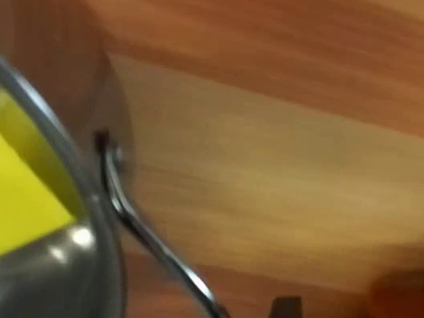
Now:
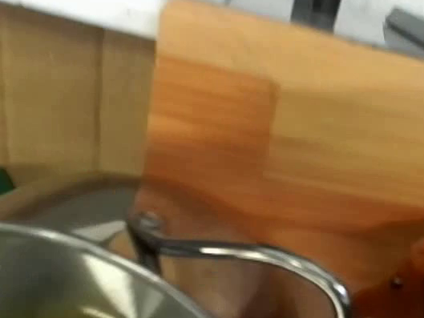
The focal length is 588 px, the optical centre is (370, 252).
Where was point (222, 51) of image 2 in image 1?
out of view
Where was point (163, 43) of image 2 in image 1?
out of view
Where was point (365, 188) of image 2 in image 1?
out of view
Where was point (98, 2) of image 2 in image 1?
out of view
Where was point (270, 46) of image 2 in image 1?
out of view
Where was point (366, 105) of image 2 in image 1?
out of view
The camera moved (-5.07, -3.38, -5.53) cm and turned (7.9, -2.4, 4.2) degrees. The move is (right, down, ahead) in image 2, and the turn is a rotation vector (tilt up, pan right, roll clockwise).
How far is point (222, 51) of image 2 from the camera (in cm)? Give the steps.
In image 1: out of view, so can't triangulate
Depth ≈ 17.2 cm
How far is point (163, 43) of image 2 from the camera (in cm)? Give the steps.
In image 1: out of view, so can't triangulate
Depth ≈ 16.9 cm
